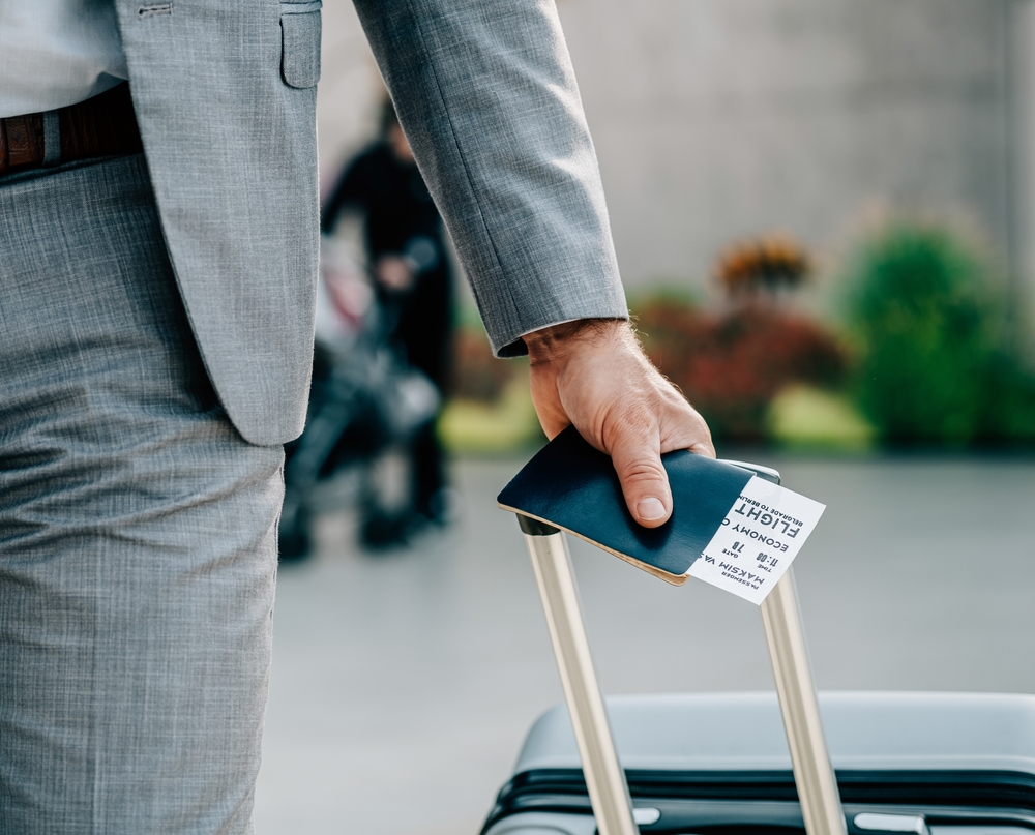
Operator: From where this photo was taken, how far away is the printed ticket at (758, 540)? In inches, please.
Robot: 41.5
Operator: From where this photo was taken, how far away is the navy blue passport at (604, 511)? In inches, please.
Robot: 42.1
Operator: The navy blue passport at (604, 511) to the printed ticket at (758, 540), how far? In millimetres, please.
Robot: 91
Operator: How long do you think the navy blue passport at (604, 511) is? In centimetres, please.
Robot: 12.9
